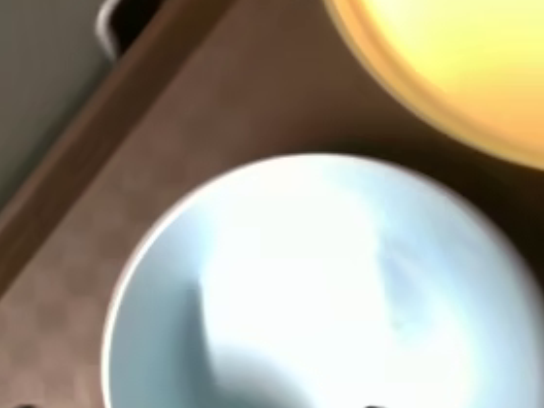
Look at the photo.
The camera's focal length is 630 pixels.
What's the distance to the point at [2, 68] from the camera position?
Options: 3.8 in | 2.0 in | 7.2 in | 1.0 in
7.2 in
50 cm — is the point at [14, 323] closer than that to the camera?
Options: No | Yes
Yes
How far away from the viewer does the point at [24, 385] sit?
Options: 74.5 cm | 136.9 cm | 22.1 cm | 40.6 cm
22.1 cm
